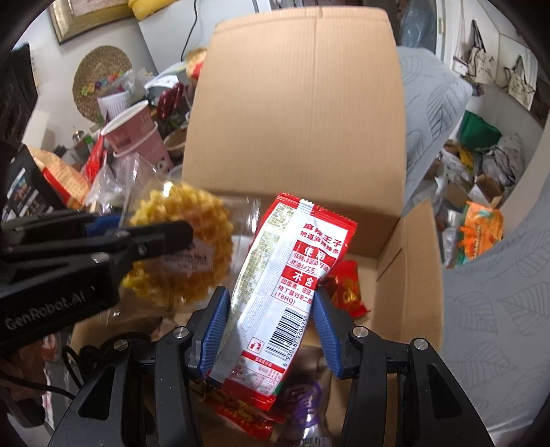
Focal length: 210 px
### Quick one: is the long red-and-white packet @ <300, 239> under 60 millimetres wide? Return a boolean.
true

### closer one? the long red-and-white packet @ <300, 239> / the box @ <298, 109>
the long red-and-white packet

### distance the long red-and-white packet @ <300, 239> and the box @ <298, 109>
12.5 centimetres

